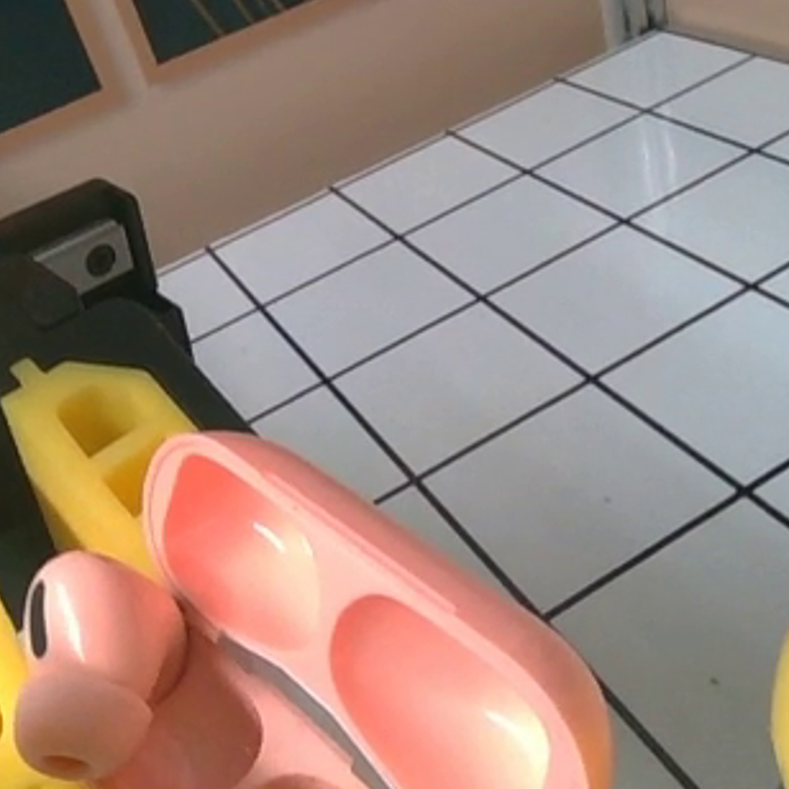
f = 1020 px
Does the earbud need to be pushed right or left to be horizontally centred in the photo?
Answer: right
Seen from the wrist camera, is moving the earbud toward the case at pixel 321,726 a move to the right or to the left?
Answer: right
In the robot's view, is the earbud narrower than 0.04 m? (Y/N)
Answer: Y
